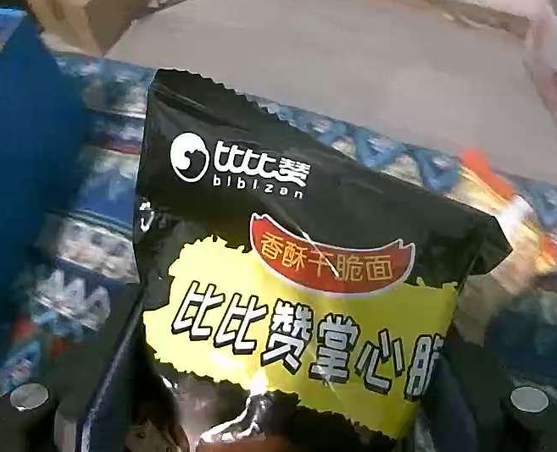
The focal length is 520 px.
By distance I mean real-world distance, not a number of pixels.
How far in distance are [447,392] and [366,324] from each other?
20 mm

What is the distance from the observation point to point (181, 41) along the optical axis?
0.856 metres

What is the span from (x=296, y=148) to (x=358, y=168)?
0.044 ft

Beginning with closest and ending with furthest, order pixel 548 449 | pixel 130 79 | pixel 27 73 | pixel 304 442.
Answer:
pixel 548 449, pixel 304 442, pixel 27 73, pixel 130 79

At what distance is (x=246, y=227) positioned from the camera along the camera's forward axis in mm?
102

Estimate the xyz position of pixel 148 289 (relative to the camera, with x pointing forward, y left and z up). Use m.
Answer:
(0.104, 0.026, -0.013)

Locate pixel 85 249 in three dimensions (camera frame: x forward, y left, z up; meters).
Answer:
(0.290, 0.112, -0.015)

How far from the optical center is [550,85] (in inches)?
25.05

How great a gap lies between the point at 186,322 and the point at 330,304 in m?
0.027

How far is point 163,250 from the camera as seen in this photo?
0.107 metres

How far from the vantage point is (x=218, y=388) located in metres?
0.093

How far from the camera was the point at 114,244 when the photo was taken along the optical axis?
286mm

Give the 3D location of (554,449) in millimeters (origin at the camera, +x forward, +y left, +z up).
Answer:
(66, -41, -35)

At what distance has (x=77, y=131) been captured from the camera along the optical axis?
319 mm

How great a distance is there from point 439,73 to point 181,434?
783 millimetres

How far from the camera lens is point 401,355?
0.306 ft

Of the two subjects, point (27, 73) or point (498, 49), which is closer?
point (27, 73)

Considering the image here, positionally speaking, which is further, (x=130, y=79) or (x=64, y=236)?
(x=130, y=79)

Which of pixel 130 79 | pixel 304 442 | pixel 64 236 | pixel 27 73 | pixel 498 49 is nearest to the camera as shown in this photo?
pixel 304 442

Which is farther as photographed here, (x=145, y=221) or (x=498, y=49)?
(x=498, y=49)

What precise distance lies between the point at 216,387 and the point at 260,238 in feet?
0.097

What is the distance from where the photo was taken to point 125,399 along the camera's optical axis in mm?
91

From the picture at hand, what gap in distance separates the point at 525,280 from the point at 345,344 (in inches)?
6.43
